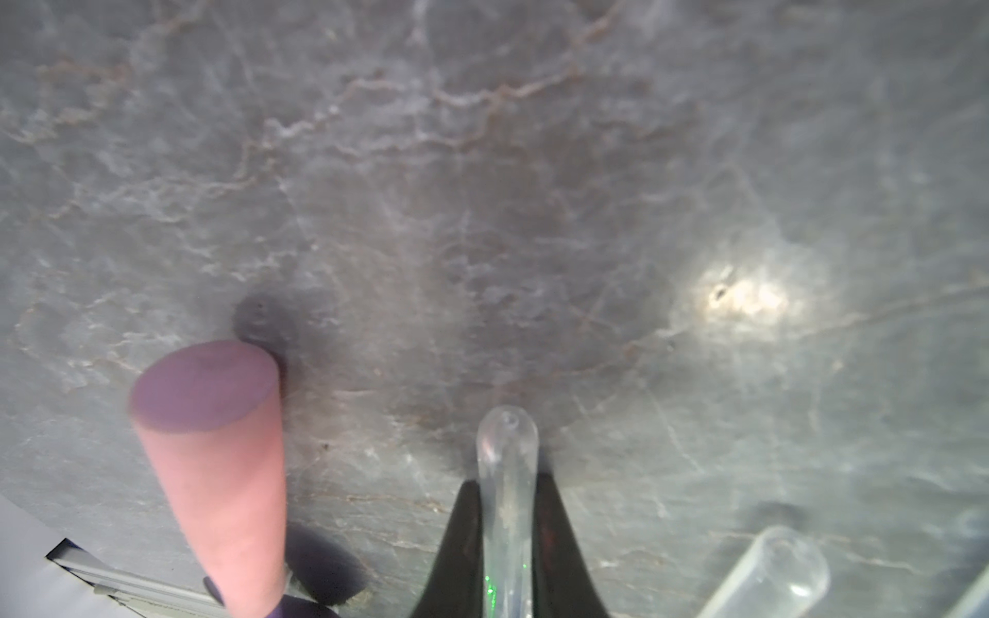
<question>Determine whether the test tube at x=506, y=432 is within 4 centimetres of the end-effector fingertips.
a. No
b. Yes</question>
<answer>b.</answer>
